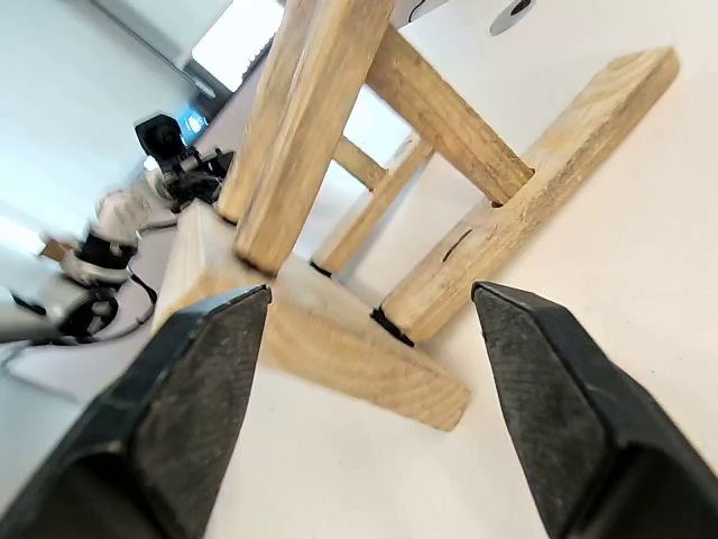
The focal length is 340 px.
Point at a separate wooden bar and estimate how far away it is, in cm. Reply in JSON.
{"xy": [447, 135], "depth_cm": 17.4}
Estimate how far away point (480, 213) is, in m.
0.208
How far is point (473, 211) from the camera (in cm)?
21.3
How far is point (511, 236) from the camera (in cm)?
19.0
